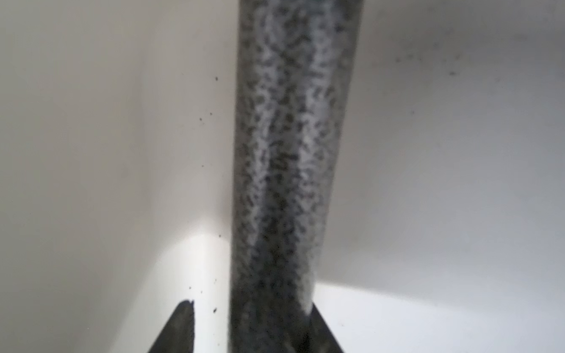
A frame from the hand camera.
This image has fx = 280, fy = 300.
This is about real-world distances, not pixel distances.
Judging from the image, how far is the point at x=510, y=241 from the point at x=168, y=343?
10.0 cm

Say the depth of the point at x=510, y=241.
9.4 cm

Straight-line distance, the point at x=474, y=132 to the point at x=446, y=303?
5.3 cm

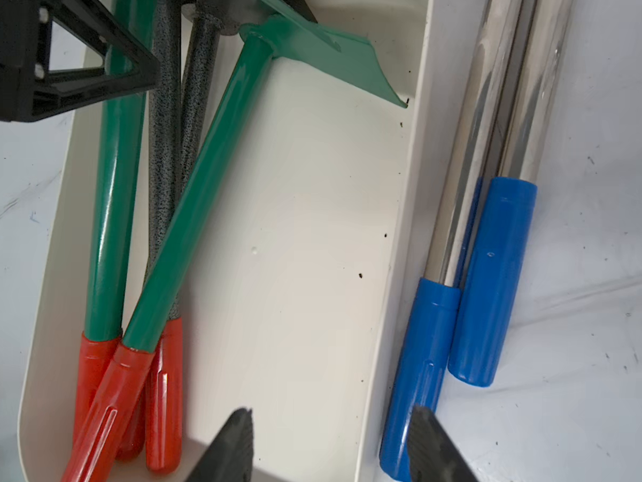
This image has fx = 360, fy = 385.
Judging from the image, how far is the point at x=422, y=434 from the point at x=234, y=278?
22.4 cm

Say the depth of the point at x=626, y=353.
19.3 cm

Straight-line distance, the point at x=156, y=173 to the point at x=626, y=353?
32.1 cm

